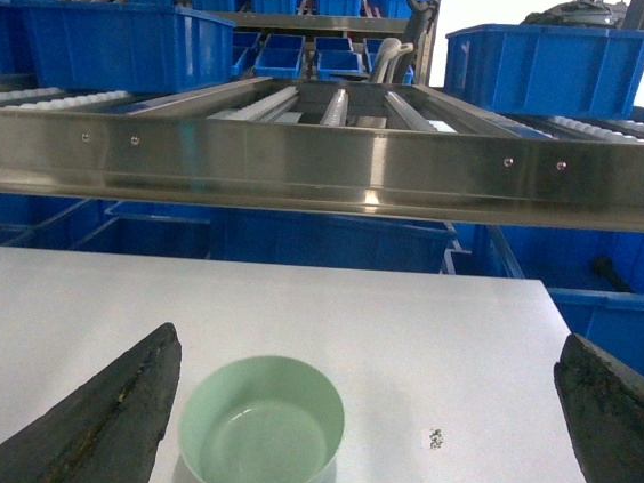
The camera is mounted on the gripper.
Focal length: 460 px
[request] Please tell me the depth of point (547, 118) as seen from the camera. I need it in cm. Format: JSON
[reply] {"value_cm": 94.9}
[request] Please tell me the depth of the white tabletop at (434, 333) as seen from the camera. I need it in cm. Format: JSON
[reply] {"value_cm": 50.0}
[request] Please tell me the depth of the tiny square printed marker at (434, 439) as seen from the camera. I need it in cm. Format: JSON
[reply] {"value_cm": 38.0}
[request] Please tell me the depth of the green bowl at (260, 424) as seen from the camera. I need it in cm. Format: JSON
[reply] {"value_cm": 38.4}
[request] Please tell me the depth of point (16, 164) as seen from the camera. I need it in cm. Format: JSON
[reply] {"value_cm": 54.6}
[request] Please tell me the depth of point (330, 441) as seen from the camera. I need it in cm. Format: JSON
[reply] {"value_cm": 36.3}
